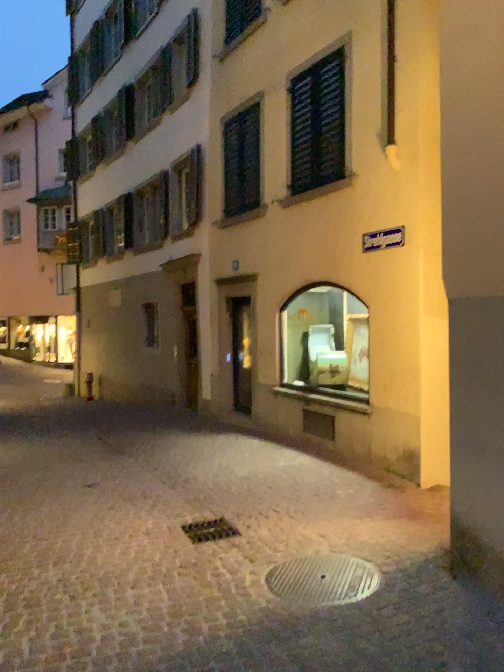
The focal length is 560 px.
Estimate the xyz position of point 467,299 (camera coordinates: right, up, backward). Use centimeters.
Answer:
(128, 17, -330)

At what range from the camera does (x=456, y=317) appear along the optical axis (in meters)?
3.34

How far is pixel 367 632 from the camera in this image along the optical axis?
9.22 ft

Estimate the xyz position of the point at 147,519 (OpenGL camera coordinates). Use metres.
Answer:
(-0.89, -1.64, -4.78)

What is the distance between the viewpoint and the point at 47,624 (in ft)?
9.73

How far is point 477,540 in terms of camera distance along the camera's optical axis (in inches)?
122

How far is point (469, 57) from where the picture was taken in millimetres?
3078

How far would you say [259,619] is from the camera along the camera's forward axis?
118 inches

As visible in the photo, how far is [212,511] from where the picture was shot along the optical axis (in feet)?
16.2

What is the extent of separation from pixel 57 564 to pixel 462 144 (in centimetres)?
373

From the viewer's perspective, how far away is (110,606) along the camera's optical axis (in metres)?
3.17

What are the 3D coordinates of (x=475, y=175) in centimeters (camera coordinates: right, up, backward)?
(127, 86, -315)

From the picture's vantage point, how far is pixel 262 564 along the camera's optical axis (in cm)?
375

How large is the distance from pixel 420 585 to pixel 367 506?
62.0 inches
